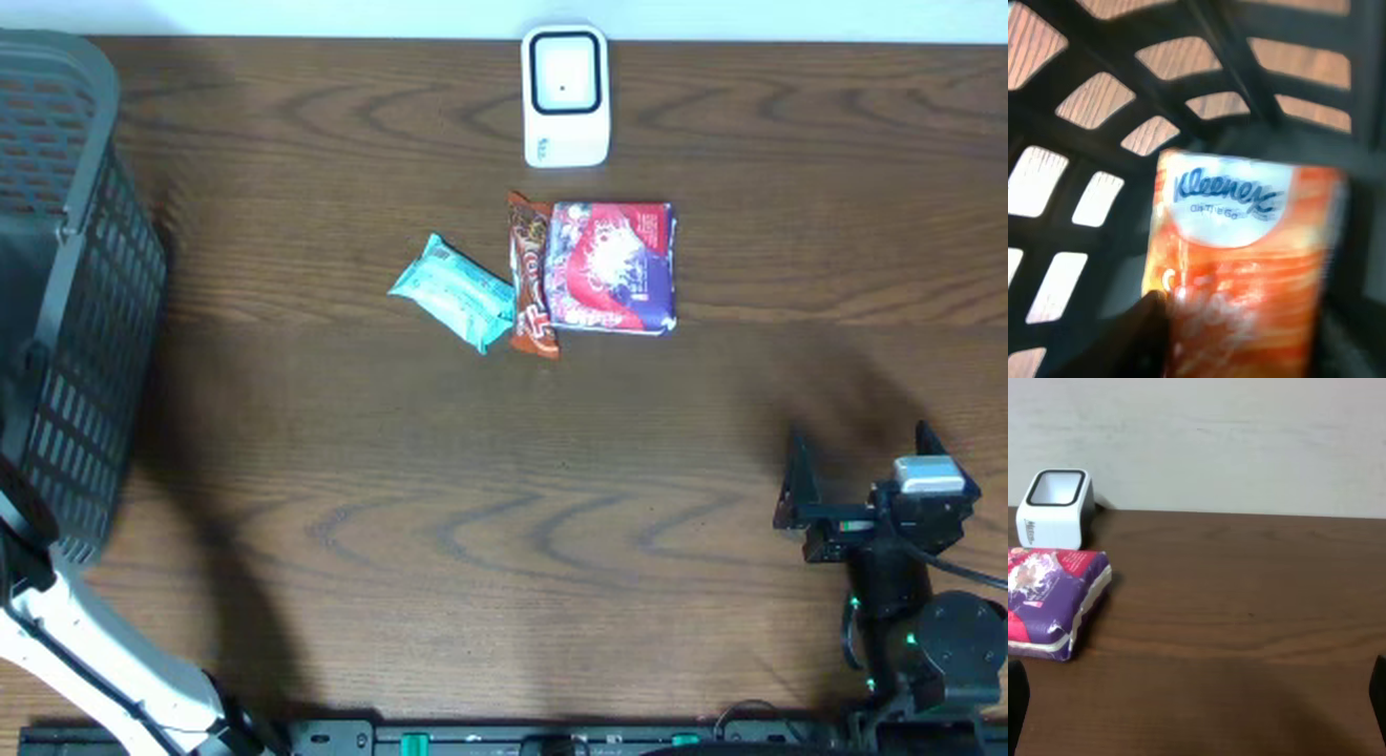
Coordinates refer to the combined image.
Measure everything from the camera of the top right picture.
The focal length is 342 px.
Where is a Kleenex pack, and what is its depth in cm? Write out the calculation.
Pixel: (1239, 274)
Edges: (1147, 259), (1323, 281)
Size in pixels = √((1323 − 1147)² + (281 − 259)²) = 177 px
Physical size ≈ 4.5 cm
Distance = focal length × physical size / size in pixels = 342 × 4.5 / 177 = 8.7 cm
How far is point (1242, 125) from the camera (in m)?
0.12
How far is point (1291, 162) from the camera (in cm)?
11.5
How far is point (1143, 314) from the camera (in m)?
0.08
